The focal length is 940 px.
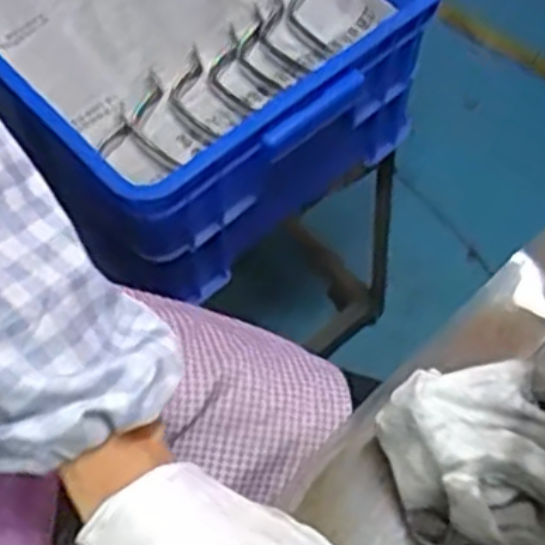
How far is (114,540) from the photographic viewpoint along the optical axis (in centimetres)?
38.8

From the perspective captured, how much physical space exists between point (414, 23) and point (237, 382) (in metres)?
0.371

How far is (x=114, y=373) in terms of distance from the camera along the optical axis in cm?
40.3

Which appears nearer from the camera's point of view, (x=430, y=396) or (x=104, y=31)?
(x=430, y=396)

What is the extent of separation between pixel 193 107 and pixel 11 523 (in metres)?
0.469

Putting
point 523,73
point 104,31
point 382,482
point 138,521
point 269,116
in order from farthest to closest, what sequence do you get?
point 523,73 > point 104,31 > point 269,116 > point 382,482 > point 138,521

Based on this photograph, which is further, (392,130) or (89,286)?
(392,130)

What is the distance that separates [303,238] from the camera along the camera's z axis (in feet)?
4.626

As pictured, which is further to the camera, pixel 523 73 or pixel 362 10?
pixel 523 73

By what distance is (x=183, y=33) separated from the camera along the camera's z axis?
851mm

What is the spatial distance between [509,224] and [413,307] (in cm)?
21.1

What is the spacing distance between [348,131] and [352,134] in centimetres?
1.3

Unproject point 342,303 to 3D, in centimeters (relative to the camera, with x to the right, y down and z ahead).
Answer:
(10.8, 4.7, 141.9)

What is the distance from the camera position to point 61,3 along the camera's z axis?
87.1cm

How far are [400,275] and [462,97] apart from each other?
316 millimetres

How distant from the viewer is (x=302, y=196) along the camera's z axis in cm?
87.2

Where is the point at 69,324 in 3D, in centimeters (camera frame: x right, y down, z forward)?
(-8.7, 2.2, 41.0)

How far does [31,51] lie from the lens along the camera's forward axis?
87.7cm

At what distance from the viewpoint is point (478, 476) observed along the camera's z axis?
0.411m

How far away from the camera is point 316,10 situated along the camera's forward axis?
890 millimetres

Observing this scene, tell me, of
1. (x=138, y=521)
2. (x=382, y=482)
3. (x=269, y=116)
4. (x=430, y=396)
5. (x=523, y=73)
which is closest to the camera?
(x=138, y=521)

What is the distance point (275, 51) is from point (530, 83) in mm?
869

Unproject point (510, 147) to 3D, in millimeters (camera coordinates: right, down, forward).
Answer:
(394, -208, 1533)
